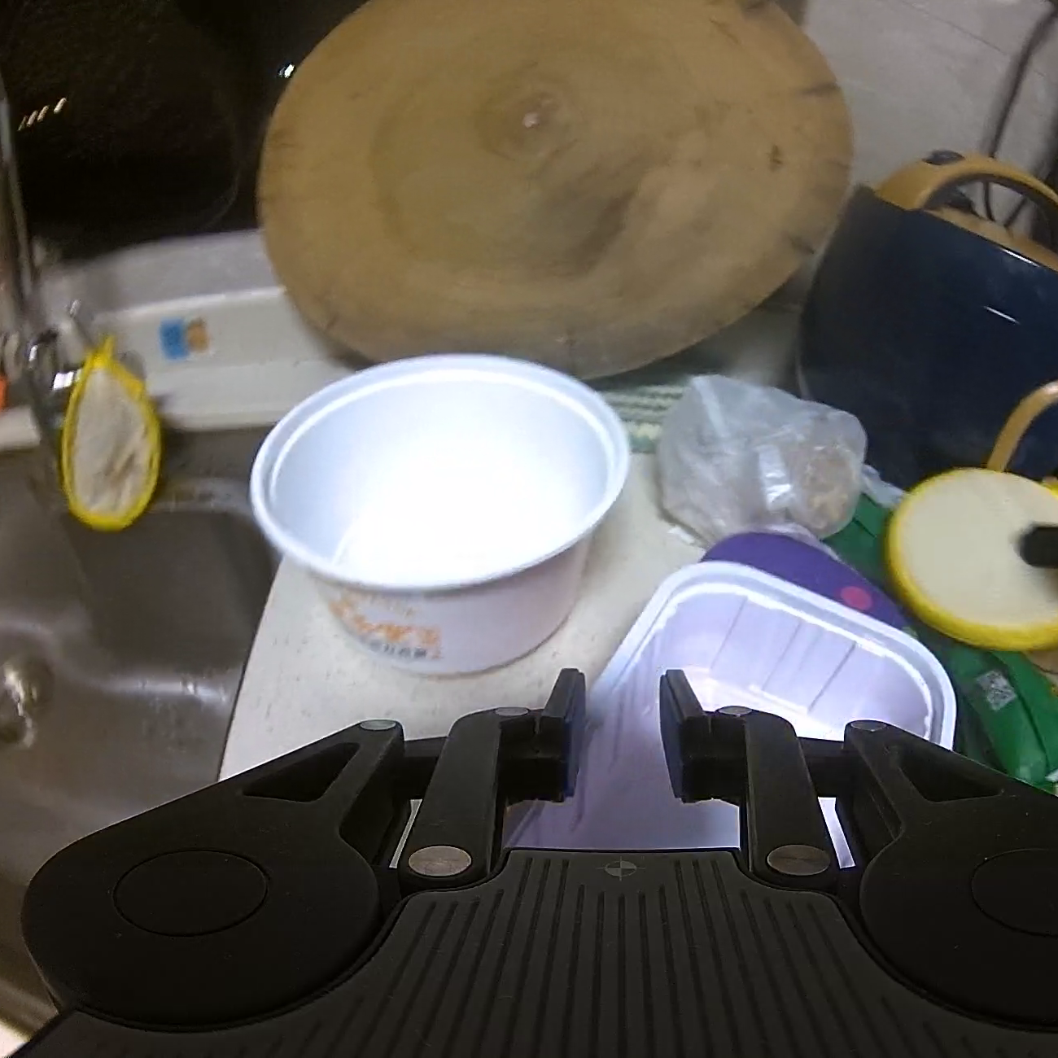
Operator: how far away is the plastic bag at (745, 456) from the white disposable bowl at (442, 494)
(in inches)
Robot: 5.9 in
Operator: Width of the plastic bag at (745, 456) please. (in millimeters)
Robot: 104 mm
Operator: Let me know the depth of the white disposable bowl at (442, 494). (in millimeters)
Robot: 301 mm
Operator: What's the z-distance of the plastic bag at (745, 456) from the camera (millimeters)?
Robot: 277 mm
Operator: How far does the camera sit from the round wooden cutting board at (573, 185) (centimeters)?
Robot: 33.3 cm
